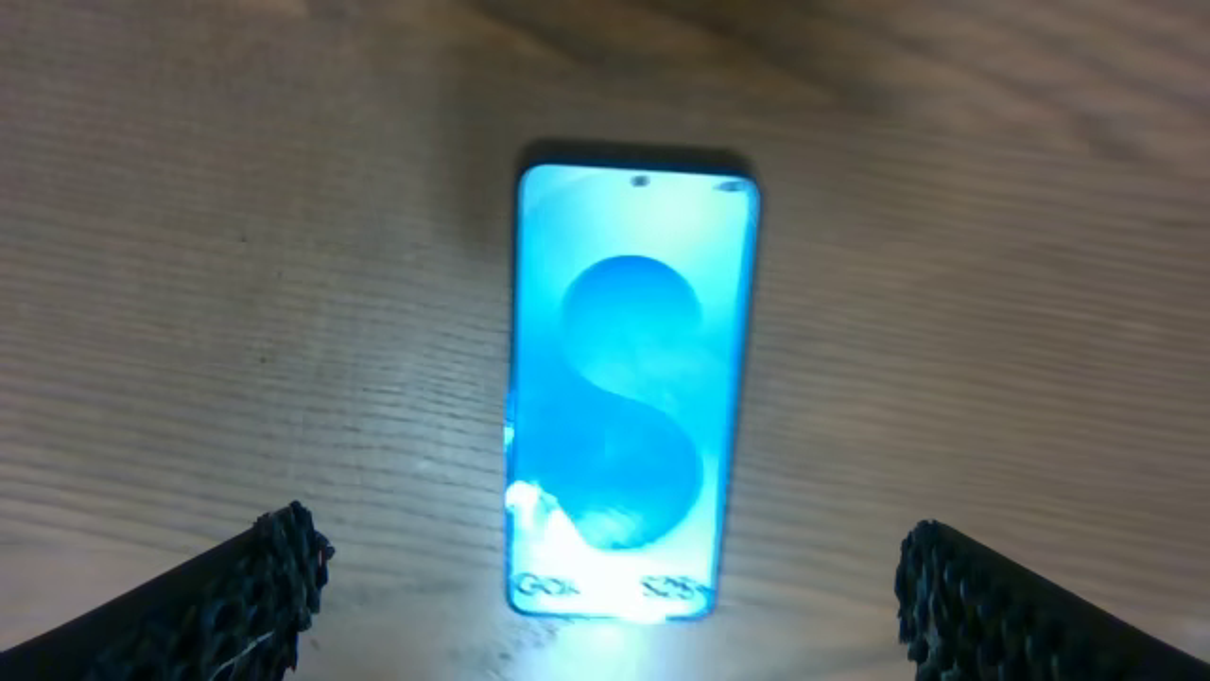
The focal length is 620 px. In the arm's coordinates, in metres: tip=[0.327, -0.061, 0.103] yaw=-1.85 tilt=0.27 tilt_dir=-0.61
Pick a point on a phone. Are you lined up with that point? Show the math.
Phone: at (636, 379)
Going straight down, the gripper lands at: (578, 379)
Offset right in the image ~ 0.019 m
Offset up in the image ~ 0.000 m
Image right, in the arm's axes = (cos(yaw), sin(yaw)) = (cos(-1.85), sin(-1.85)) = (-0.276, -0.961)
Image up, in the arm's axes = (-sin(yaw), cos(yaw)) = (0.961, -0.276)
Move = offset right * image right + offset up * image up = 0.019 * (-0.276, -0.961) + 0.000 * (0.961, -0.276) = (-0.005, -0.018) m
Goal = tip + move = (0.327, -0.061) + (-0.005, -0.018) = (0.322, -0.079) m
Length of the move = sqrt((-0.005)**2 + (-0.018)**2) = 0.019 m
Lined up (within 0.02 m)? 0.019 < 0.02, so yes
